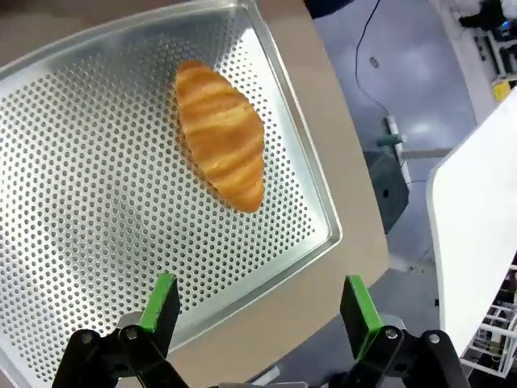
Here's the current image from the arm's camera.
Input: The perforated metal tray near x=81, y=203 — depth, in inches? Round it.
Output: It's 9 in away.
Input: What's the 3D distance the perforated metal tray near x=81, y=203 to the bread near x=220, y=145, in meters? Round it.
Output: Estimated: 0.13 m.
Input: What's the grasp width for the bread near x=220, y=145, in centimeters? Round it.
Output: 7 cm or so.
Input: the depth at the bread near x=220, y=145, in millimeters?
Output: Somewhere near 229 mm.
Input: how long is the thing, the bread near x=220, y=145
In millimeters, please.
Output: It's 139 mm long.
